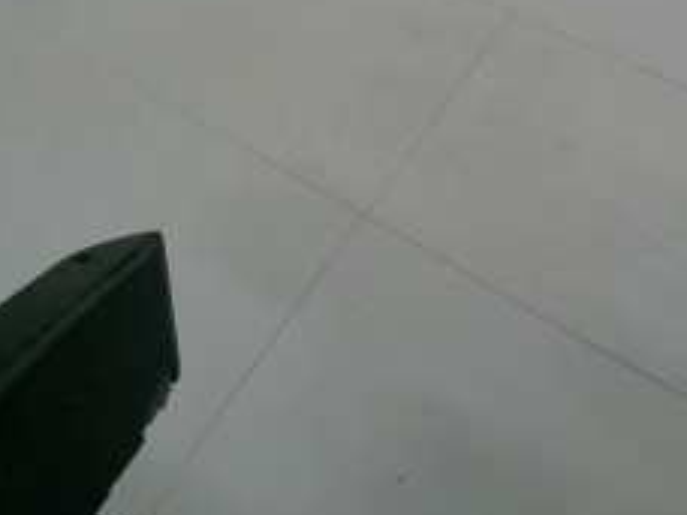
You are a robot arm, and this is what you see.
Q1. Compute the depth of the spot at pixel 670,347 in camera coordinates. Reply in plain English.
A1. Seen from the camera, the spot at pixel 670,347 lies at a depth of 6.8 in.

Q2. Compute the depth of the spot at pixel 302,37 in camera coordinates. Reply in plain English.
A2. Seen from the camera, the spot at pixel 302,37 lies at a depth of 9.2 in.

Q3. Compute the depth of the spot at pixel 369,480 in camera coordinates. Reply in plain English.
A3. Seen from the camera, the spot at pixel 369,480 lies at a depth of 7.0 in.

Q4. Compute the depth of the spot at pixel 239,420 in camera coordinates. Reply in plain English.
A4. Seen from the camera, the spot at pixel 239,420 lies at a depth of 7.5 in.

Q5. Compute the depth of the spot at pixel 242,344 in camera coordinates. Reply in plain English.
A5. Seen from the camera, the spot at pixel 242,344 lies at a depth of 7.8 in.

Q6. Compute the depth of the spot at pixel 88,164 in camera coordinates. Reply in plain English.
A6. Seen from the camera, the spot at pixel 88,164 lies at a depth of 9.1 in.

